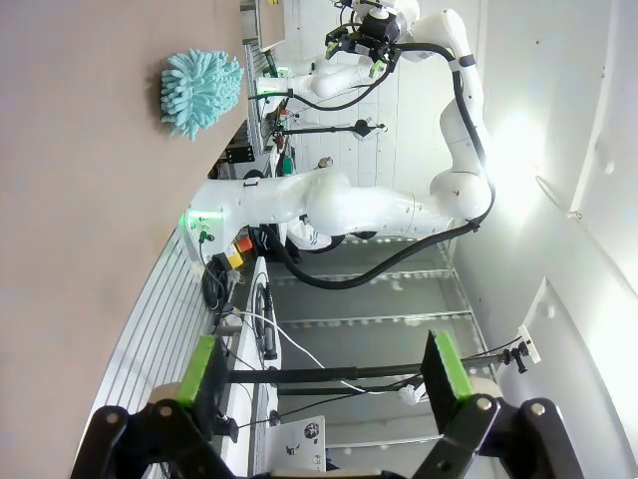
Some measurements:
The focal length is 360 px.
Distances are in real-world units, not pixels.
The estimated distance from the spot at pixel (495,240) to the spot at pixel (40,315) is 3.03 m.
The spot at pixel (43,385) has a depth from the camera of 0.19 m.
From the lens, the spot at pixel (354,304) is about 3.42 m away.
